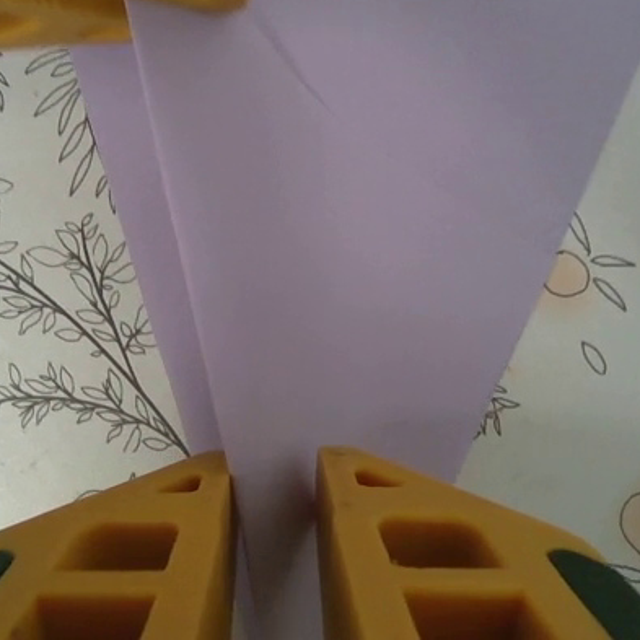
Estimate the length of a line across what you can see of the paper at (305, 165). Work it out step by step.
Actual span ≈ 7.3 cm
Opposite edges: (147, 96), (546, 272)
Apparent span = √((546 - 147)² + (272 - 96)²) = 436 px
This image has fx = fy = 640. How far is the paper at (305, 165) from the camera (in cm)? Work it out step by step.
Distance from the camera = focal length × actual span / apparent span = 640 × 7.3 / 436 = 10.7 cm
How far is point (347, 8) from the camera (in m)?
0.109
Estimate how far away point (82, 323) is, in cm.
10.9
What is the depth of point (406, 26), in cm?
11.0
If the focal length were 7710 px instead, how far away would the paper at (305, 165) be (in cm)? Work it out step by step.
Distance from the camera = focal length × actual span / apparent span = 7710 × 7.3 / 436 = 129.1 cm
